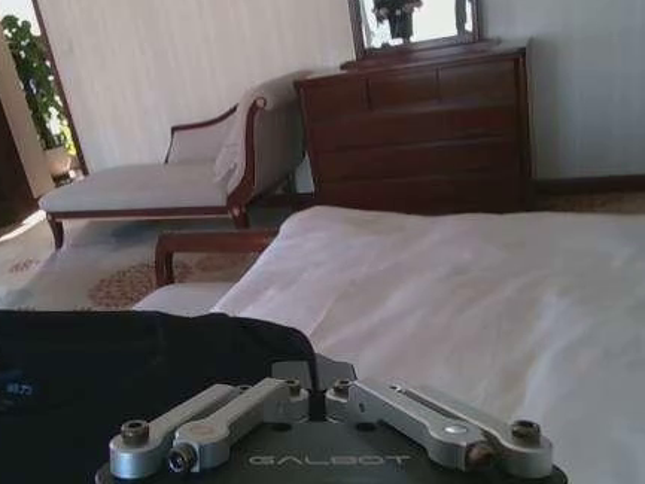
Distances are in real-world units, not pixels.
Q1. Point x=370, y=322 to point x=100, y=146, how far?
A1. Best guess: 373.1 cm.

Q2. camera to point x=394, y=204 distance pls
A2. Point x=394, y=204 sits about 315.0 cm away.

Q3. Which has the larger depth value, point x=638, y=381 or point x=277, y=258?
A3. Point x=277, y=258 is the farther one.

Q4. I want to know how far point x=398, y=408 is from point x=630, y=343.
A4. 89.8 cm or so.

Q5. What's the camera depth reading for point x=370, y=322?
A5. About 109.9 cm.

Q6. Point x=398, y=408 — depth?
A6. 14.5 cm.

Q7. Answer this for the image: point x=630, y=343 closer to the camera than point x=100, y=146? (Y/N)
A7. Y

